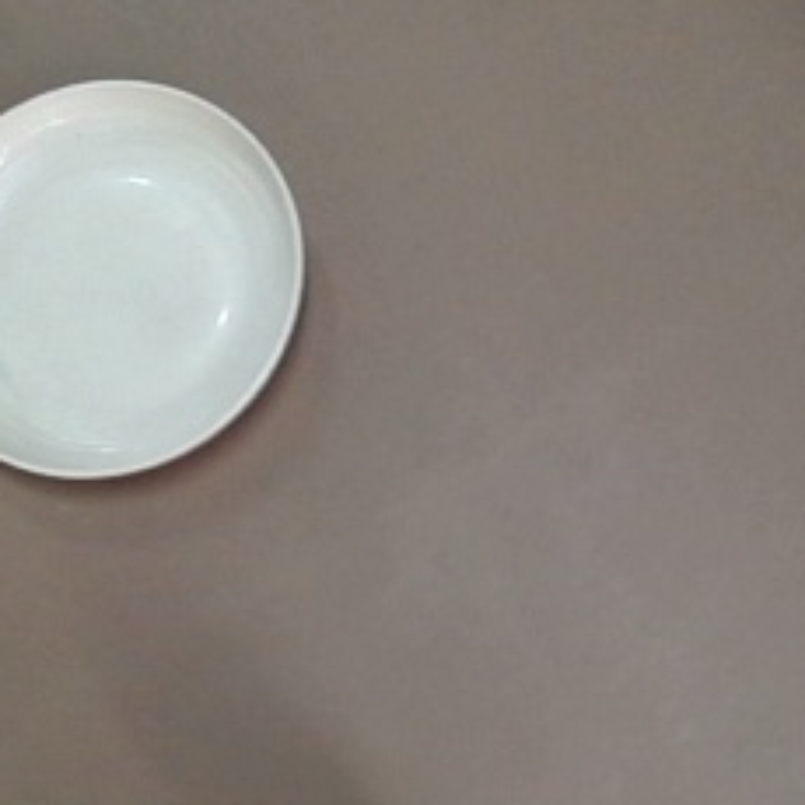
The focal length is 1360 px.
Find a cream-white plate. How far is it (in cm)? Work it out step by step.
Position in the image: (99, 253)
Opposite edges: (101, 82), (101, 477)
Apparent span = 477 - 82 = 395 px
True span ~ 19.8 cm
Distance from the camera = focal length * true span / apparent span = 1360 * 19.8 / 395 = 68.2 cm
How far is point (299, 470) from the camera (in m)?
0.64
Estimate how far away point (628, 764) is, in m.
0.60
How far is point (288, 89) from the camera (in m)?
0.68
